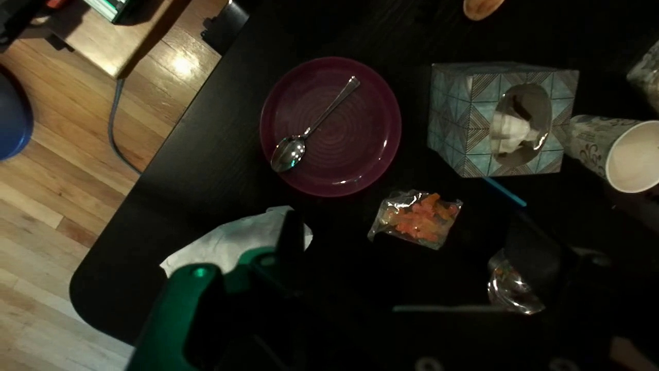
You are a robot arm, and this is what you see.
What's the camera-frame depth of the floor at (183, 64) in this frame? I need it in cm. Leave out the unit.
115.2
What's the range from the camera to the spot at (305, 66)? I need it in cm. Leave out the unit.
47.5
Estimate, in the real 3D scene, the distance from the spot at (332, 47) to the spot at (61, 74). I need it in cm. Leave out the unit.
106.4
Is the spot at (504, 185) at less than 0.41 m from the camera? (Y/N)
N
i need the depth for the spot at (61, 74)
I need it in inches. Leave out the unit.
44.9
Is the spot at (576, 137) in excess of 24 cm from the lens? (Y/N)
Y
